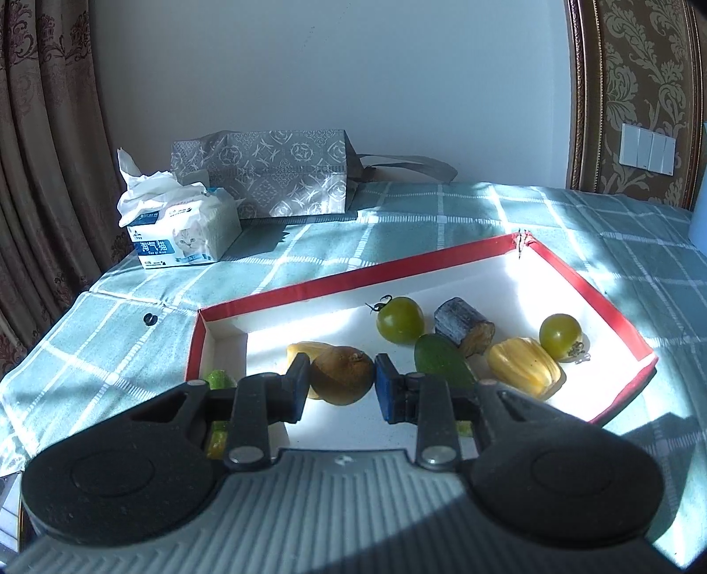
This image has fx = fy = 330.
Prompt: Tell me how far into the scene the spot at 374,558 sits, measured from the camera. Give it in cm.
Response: 3.6 centimetres.

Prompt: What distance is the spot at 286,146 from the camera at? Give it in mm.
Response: 425 millimetres.

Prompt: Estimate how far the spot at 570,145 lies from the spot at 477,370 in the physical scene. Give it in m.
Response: 0.561 metres.

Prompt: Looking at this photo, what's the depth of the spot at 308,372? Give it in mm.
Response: 131 millimetres.

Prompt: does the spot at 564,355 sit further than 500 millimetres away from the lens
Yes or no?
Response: No.

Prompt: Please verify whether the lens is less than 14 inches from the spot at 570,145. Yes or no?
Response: No.

